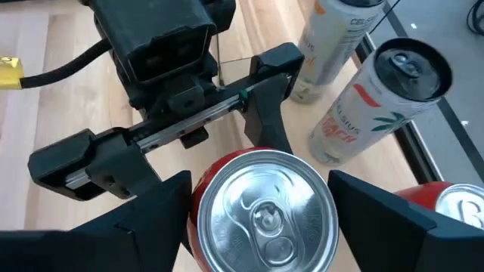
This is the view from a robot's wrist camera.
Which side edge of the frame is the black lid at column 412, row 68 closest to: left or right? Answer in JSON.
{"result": "right"}
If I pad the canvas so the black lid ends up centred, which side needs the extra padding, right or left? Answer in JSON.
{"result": "right"}
